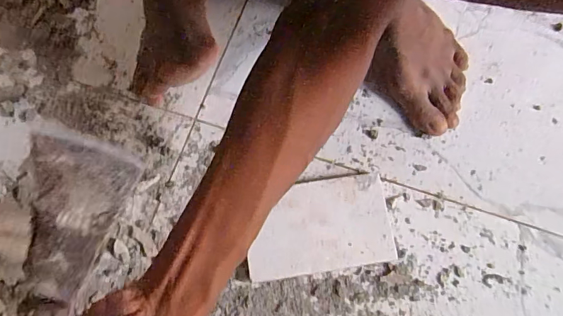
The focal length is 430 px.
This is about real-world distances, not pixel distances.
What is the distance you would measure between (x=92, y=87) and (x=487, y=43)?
45.9cm

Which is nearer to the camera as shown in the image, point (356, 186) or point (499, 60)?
point (356, 186)

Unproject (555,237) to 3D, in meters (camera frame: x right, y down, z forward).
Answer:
(0.273, 0.079, 0.424)

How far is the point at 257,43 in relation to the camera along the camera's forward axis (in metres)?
0.498

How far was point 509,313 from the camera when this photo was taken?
15.93 inches

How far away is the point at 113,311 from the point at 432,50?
15.83 inches

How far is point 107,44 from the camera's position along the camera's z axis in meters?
0.498

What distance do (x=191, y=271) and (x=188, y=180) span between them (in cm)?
17.4

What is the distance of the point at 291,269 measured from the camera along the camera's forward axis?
40.9 cm

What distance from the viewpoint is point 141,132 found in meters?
0.459

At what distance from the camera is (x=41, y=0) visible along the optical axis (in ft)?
1.670

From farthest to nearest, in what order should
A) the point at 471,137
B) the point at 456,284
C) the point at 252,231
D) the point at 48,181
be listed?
the point at 471,137 → the point at 456,284 → the point at 252,231 → the point at 48,181

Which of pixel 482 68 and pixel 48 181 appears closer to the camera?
pixel 48 181

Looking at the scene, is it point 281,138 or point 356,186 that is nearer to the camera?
point 281,138

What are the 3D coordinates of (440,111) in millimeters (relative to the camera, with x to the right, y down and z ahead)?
(170, -50, 455)

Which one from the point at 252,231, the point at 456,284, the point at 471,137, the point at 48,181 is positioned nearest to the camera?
the point at 48,181

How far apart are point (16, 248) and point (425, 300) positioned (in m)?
0.344

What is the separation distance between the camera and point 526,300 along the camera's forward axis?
409 millimetres

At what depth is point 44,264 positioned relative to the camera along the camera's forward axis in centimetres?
26.0

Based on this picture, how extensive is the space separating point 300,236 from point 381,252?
80 mm

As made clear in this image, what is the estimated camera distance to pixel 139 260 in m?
0.415

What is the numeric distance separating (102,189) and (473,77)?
41.3 cm

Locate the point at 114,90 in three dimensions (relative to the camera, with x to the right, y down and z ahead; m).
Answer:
(-0.187, -0.075, 0.477)
